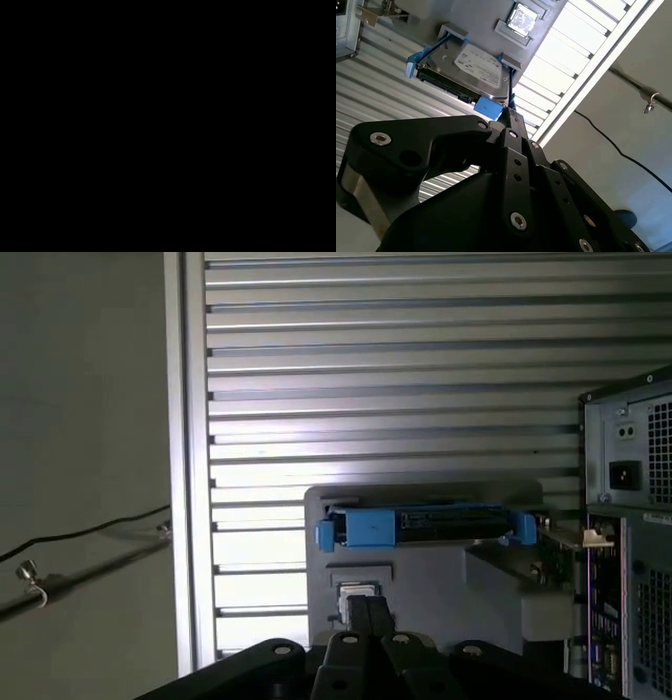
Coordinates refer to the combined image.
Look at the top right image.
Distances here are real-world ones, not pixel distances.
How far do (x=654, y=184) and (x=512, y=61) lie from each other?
182.4 cm

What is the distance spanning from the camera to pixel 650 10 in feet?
0.996

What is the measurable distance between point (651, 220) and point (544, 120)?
210.7 cm

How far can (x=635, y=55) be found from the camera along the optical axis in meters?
1.094

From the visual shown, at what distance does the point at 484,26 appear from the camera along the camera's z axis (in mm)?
311

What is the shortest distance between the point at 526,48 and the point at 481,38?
2.81 inches

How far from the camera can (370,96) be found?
38.1 cm

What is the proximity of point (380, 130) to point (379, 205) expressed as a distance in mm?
25

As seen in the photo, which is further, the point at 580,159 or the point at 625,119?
the point at 580,159

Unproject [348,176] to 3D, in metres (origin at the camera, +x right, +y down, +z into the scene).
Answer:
(-0.053, 0.017, 0.071)

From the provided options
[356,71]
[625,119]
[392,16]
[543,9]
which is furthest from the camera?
[625,119]

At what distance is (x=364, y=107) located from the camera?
1.289 ft

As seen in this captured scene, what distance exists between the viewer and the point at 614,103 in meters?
1.248

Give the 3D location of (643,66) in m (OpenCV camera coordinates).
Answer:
(0.766, -0.321, 1.126)

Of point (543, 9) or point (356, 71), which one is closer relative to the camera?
point (543, 9)

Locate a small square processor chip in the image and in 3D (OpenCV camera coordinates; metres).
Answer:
(522, 18), at (0.027, -0.153, 0.296)

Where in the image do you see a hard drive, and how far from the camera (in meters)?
(477,66), 0.259 meters

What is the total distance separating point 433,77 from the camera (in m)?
0.204

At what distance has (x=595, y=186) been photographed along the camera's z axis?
5.376ft
